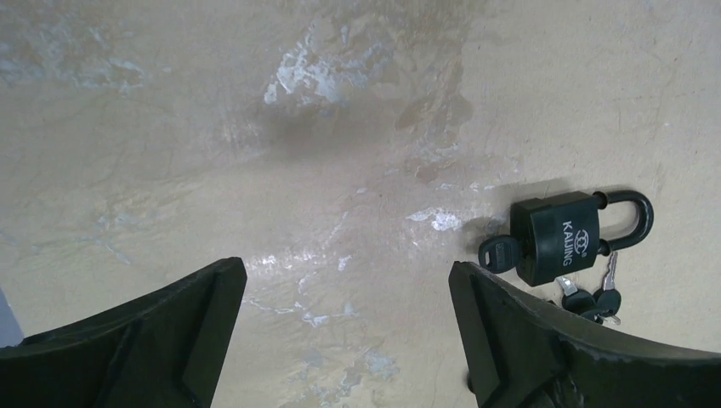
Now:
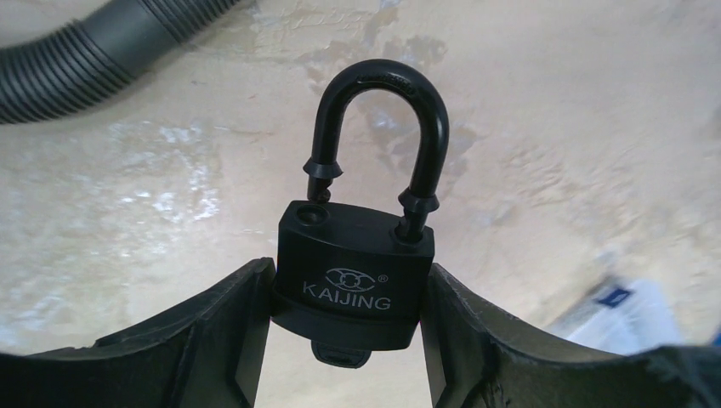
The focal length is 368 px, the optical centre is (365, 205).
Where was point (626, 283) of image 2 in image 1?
out of view
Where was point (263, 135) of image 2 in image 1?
out of view
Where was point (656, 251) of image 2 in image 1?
out of view
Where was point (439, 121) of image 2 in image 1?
moved
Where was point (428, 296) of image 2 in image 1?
on the gripper
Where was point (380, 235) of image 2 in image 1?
moved
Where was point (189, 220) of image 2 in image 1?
out of view
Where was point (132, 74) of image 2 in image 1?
out of view
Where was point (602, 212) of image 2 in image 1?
out of view
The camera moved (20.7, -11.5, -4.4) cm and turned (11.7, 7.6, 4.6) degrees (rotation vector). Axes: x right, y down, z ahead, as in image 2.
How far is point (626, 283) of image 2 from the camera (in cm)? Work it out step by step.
Same point in image 1: out of view, so can't triangulate
Depth ≈ 40.4 cm
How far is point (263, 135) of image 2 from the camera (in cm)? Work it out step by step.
Same point in image 1: out of view, so can't triangulate
Depth ≈ 29.7 cm
